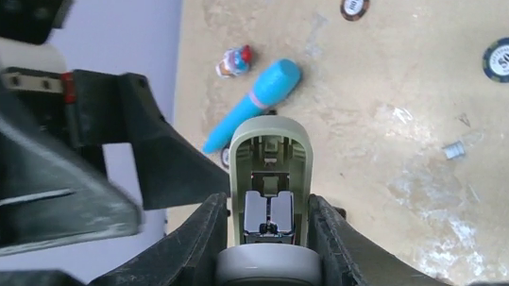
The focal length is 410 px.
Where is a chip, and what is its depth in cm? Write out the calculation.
Pixel: (508, 54)
Edge pixels: (507, 38), (507, 82)
Span in pixels = 82 − 38 = 44 px
Physical span ≈ 4.0 cm
Depth = focal length × physical span / span in pixels = 410 × 4.0 / 44 = 37.3 cm
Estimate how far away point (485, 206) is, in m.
0.378
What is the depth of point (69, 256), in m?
0.771
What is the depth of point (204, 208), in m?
0.125
